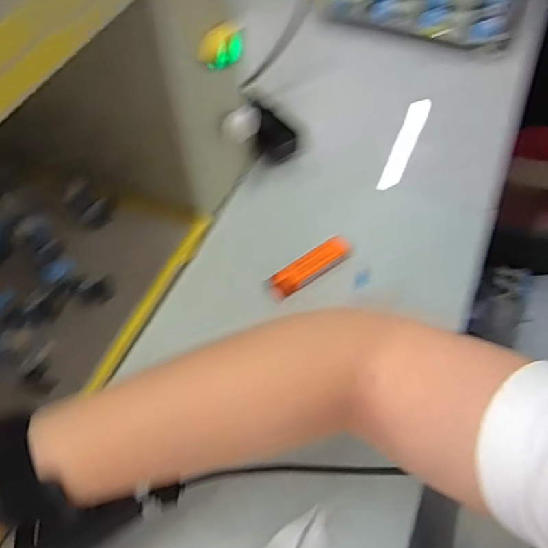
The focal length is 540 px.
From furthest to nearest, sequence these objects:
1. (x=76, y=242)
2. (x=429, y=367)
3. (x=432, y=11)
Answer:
1. (x=432, y=11)
2. (x=76, y=242)
3. (x=429, y=367)

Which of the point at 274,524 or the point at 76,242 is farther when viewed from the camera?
the point at 76,242

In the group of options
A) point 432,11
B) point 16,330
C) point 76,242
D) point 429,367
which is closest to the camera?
point 429,367

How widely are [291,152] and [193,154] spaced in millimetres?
135

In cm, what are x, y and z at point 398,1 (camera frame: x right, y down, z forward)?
(15.3, -33.0, 69.3)

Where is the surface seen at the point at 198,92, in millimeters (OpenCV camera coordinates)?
(-60, -143, 454)

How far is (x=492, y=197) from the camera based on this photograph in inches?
20.86

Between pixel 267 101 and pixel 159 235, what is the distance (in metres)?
0.195

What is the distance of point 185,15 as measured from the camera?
41.6cm

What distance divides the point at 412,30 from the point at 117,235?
447mm

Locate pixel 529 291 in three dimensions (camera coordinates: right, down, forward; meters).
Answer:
(0.425, 0.031, 0.877)

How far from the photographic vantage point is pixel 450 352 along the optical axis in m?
0.259

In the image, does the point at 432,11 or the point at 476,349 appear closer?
the point at 476,349

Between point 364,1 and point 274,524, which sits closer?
point 274,524

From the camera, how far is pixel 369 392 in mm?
265

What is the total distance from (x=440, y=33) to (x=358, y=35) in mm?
102

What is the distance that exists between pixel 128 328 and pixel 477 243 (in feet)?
1.058

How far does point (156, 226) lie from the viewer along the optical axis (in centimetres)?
53.0

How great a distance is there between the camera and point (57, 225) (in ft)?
1.642

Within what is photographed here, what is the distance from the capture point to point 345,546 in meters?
0.332

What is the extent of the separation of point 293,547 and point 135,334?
0.217 m

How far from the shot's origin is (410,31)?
694 millimetres

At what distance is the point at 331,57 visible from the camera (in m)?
0.719
